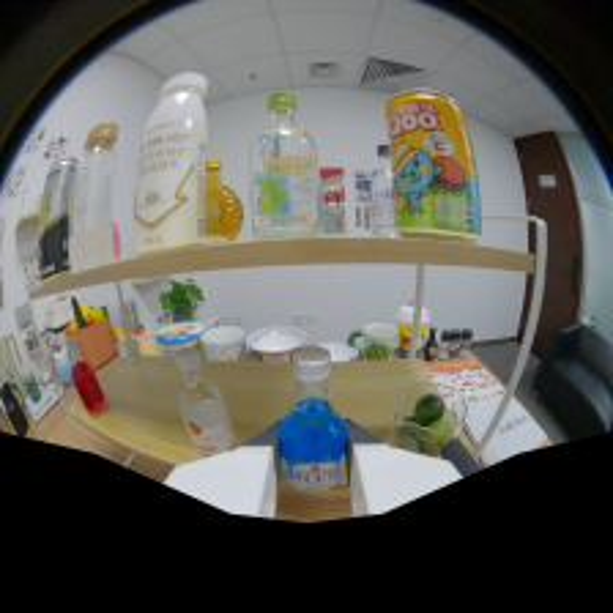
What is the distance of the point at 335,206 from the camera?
1.782 m

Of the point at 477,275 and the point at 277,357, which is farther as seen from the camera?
the point at 477,275

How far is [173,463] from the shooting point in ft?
0.497

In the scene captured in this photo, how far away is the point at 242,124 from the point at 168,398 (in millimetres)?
2241

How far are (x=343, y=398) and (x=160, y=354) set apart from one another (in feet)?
1.875

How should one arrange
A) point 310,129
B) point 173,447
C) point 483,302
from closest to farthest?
point 173,447 → point 310,129 → point 483,302

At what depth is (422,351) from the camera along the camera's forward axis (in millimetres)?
620

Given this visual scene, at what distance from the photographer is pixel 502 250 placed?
0.087 metres

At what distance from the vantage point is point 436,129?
8.3 centimetres

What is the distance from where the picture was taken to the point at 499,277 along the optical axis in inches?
74.02

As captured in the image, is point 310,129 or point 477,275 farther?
point 477,275

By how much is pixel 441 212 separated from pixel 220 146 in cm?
224.5

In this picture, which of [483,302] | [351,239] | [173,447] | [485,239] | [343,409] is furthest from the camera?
[483,302]

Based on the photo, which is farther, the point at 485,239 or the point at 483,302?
the point at 483,302

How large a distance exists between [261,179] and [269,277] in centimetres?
191.2

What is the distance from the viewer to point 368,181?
171.8 cm

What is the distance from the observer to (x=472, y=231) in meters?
0.098

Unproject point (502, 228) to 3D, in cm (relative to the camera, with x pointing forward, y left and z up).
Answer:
(172.8, -202.9, 82.9)

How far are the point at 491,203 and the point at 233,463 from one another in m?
2.704

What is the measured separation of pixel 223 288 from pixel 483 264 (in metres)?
2.114

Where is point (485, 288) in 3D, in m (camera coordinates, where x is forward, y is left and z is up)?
(1.924, -1.823, 0.199)

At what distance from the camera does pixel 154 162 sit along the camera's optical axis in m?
0.102

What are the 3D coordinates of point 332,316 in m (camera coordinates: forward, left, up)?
(2.070, -0.224, -0.069)
